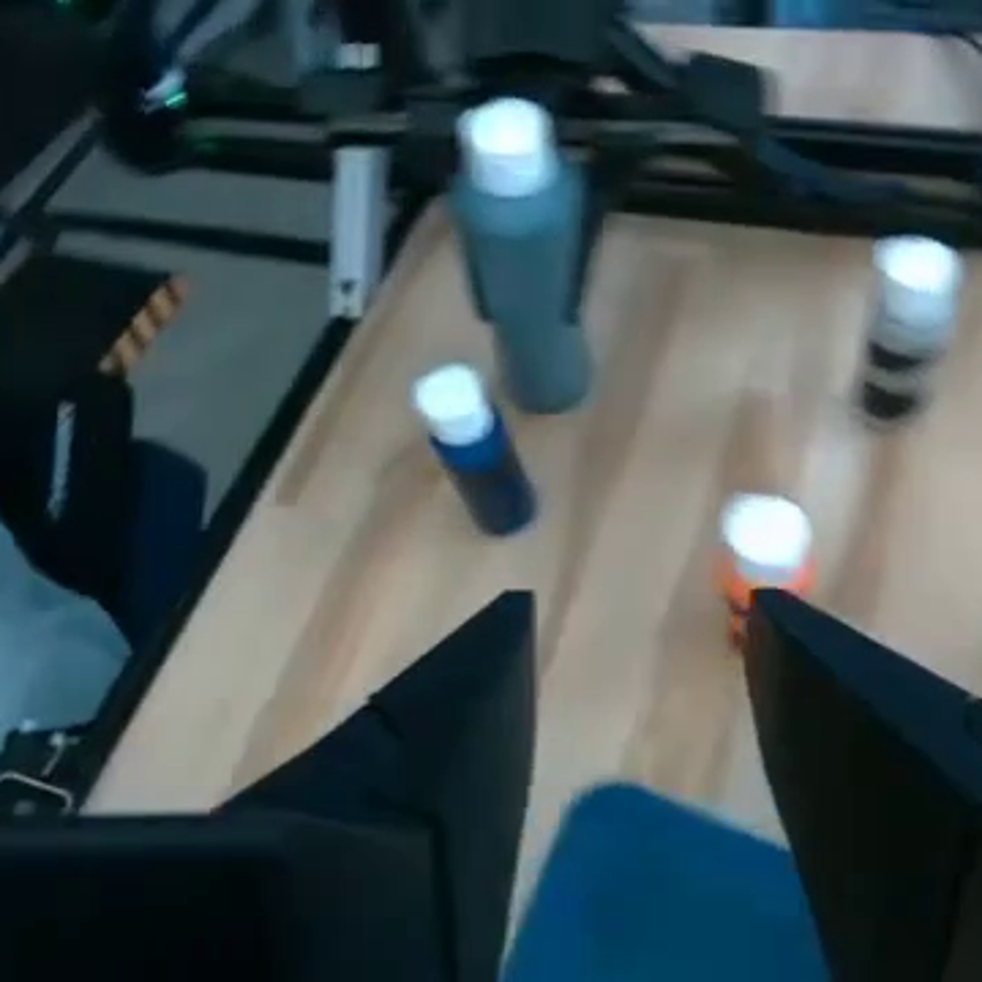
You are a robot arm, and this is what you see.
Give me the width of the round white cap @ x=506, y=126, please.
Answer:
4 cm
